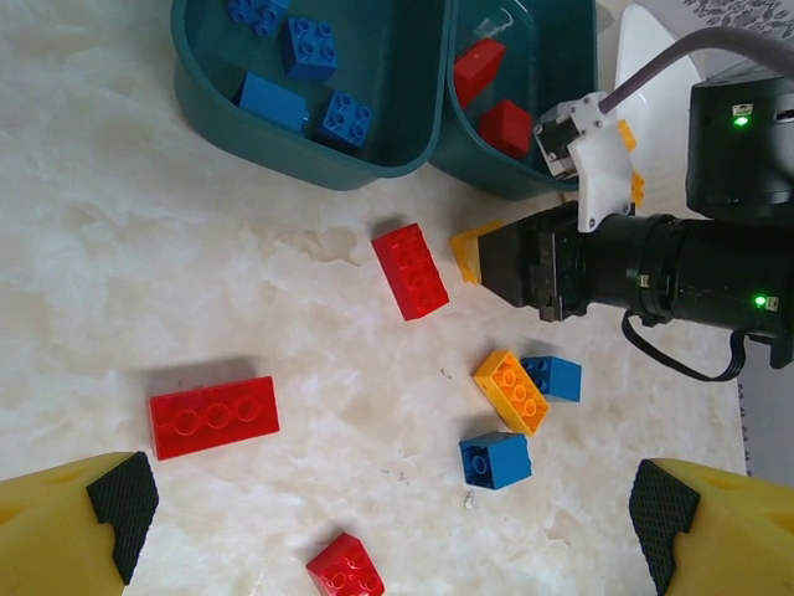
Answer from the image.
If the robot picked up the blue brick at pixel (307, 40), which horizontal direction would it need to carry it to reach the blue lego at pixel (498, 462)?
right
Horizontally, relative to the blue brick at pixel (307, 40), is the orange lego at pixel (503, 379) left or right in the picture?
right
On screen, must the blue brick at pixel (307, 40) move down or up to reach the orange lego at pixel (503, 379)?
down
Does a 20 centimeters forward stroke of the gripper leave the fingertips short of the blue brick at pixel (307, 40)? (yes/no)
yes
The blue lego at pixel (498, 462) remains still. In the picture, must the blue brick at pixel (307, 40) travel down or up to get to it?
down
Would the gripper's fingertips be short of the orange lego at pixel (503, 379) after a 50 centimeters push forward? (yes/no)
no
